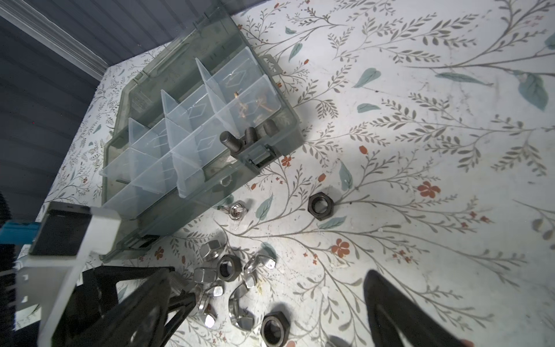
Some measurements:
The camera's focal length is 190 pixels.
I need to move sideways to line up with the black nut at (321, 203), and the move is 2.1 inches to the right.
Getting the fingertips onto the large dark nut at (274, 329) requires moving 0.2 inches to the right, 4.8 inches down and 1.6 inches forward.
For the fingertips to be even with the black nut at (321, 203), the arm must advance 4.2 inches.
